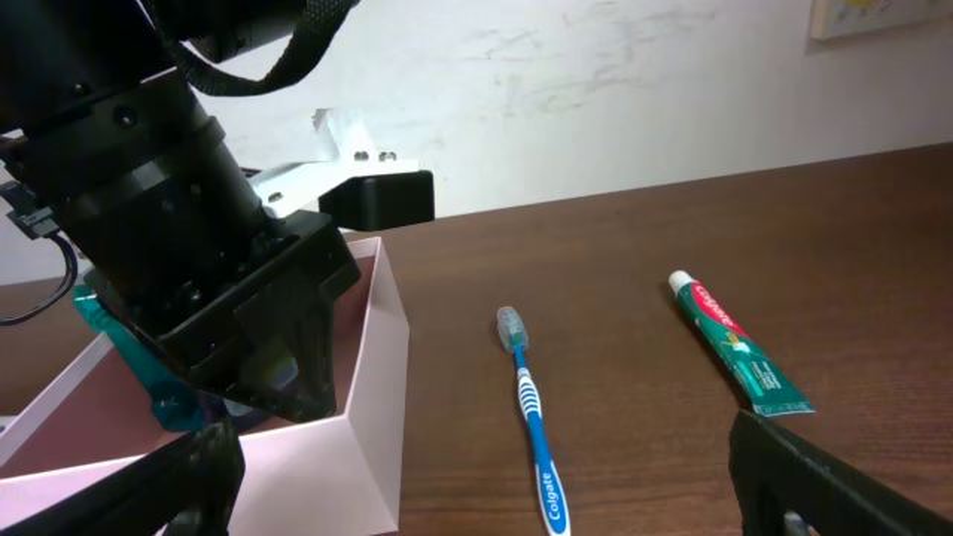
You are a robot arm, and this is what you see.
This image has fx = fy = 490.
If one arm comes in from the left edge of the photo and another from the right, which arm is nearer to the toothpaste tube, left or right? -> Right
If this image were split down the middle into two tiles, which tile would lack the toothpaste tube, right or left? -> Left
